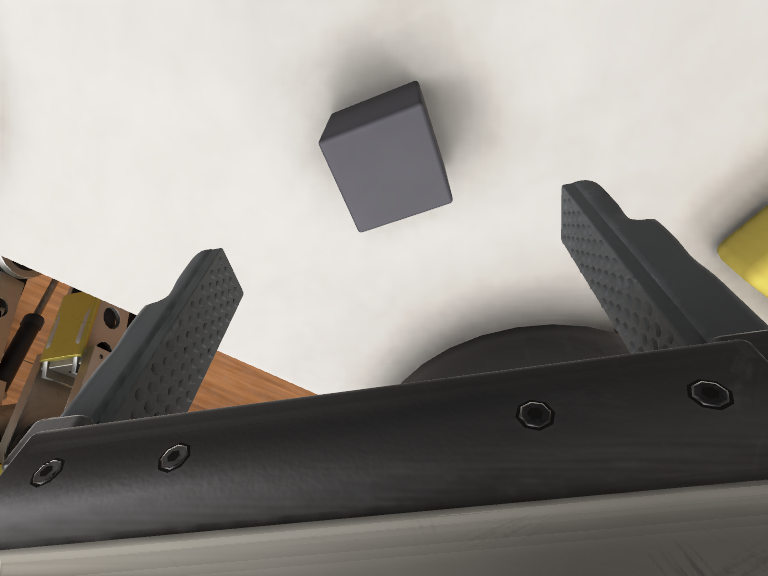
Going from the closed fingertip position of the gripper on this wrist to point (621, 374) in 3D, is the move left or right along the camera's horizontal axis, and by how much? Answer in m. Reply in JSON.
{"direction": "right", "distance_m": 0.030}

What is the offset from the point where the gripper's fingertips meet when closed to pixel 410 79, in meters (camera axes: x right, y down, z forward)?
(0.012, -0.093, 0.083)

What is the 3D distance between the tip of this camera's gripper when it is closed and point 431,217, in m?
0.13

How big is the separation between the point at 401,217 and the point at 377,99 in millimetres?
62

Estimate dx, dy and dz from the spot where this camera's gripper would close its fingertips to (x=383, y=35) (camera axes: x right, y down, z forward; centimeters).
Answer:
(-0.2, -10.9, 7.2)

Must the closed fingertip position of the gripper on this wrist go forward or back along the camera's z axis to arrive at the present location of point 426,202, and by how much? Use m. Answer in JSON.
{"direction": "forward", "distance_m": 0.068}

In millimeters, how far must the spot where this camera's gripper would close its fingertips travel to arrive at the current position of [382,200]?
73

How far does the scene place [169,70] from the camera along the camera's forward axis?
0.23 meters

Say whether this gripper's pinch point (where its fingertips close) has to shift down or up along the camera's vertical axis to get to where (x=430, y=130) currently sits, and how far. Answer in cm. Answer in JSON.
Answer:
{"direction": "up", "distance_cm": 5.5}

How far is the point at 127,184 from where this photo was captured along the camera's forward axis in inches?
10.67

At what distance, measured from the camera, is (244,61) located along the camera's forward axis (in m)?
0.23

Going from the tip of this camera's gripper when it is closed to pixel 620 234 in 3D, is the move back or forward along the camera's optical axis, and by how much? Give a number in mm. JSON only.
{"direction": "back", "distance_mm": 43}

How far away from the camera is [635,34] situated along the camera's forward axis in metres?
0.22

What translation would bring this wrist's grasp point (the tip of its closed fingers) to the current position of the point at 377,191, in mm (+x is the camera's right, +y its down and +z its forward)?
(-5, -31, 65)

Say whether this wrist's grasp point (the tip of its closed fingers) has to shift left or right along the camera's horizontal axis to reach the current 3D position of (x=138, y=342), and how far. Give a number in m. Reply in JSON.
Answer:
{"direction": "left", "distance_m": 0.064}

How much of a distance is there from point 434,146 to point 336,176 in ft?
0.15

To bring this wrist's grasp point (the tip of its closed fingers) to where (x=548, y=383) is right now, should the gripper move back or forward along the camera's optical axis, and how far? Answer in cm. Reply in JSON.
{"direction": "back", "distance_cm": 9.0}

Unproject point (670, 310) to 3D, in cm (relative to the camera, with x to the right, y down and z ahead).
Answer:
(5.4, 0.4, 8.6)

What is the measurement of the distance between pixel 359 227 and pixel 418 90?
70 millimetres

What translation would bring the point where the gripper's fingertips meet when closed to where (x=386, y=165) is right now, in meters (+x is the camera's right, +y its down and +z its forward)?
(-0.001, -0.042, 0.058)
